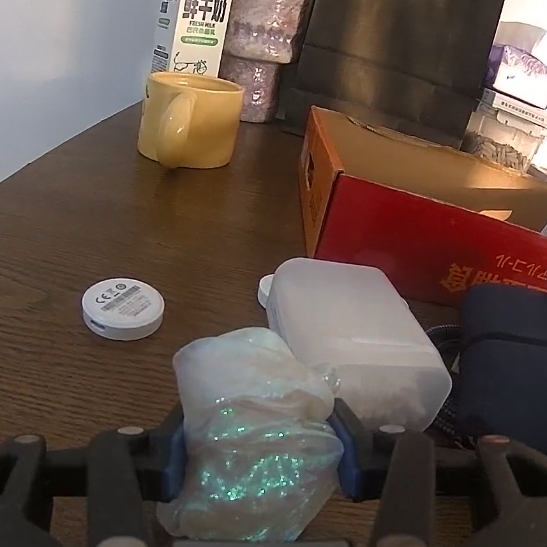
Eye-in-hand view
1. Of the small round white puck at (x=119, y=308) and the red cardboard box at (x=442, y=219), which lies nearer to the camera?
the small round white puck
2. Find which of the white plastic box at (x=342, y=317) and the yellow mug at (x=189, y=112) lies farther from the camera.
the yellow mug
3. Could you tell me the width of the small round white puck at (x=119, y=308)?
3.9 cm
